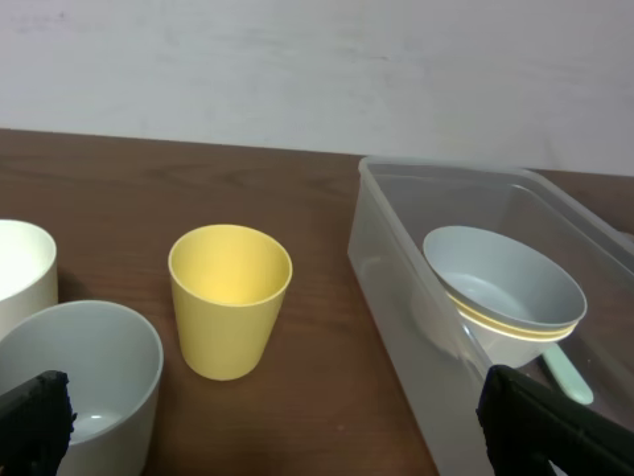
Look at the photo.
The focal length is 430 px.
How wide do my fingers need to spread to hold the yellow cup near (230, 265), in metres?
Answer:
0.06
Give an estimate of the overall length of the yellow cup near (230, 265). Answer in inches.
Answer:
4
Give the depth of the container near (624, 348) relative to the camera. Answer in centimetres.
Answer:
31
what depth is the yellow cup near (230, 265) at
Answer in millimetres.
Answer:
302
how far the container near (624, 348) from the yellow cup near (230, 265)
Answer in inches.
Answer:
12
